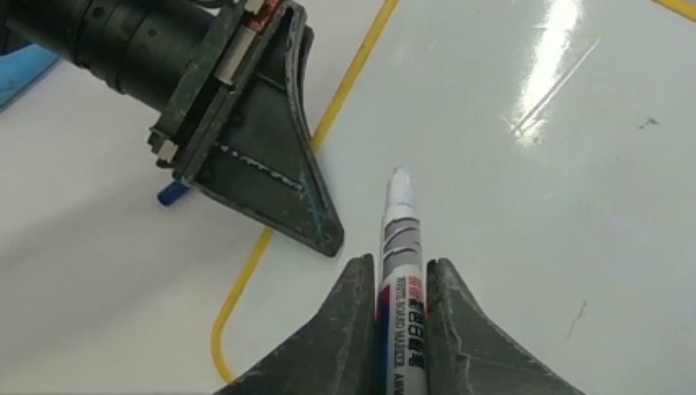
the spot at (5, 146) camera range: 52.9 cm.
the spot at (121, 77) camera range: 34.8 cm.
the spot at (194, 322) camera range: 44.3 cm.
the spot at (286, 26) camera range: 33.4 cm.
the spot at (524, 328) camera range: 31.0 cm.
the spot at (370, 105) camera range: 34.4 cm.
